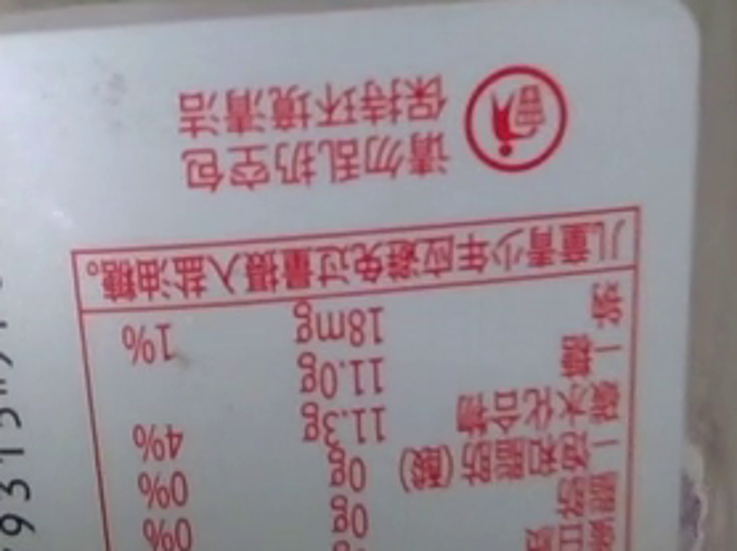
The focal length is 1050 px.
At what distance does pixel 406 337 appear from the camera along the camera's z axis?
0.053 m

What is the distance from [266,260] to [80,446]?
13 millimetres

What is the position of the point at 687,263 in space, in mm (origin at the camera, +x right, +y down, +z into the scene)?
(16, -1, 55)

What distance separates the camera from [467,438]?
0.054 metres

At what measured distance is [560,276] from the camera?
0.053 m

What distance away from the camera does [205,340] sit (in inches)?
2.03

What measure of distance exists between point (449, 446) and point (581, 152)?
16mm

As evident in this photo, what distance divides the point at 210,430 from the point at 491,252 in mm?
17

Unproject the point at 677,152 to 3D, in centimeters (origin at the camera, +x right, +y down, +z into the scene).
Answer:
(1.5, -0.6, 5.3)

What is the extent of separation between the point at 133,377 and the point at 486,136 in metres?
0.021

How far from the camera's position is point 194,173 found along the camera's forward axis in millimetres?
50

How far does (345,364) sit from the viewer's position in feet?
0.173

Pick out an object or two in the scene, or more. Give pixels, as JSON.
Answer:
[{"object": "clear square bottle", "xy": [186, 128]}]

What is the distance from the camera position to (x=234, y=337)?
0.052 m

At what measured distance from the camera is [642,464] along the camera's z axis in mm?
56
